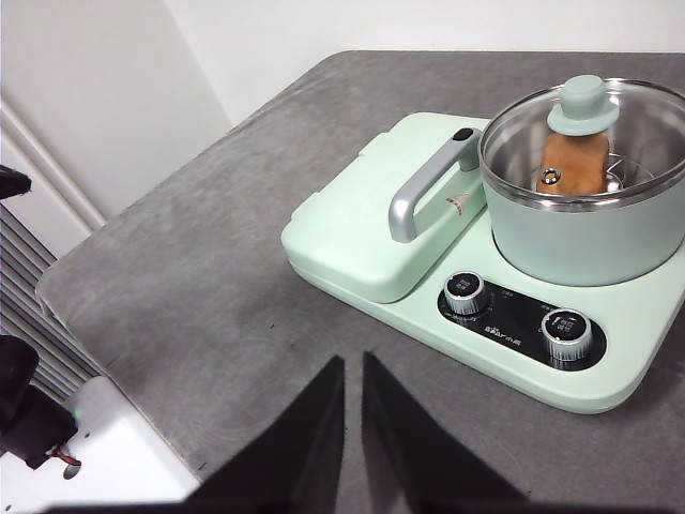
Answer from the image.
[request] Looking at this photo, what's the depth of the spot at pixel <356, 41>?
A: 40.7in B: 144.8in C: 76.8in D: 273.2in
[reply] A
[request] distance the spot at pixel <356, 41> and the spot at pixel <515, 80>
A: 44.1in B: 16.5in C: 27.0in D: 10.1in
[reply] B
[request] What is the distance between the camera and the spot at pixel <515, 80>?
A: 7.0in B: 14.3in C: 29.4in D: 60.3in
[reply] C
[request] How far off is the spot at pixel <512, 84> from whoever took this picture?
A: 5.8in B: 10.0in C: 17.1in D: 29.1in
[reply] D
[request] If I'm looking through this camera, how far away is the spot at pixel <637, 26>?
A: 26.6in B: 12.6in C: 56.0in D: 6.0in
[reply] A
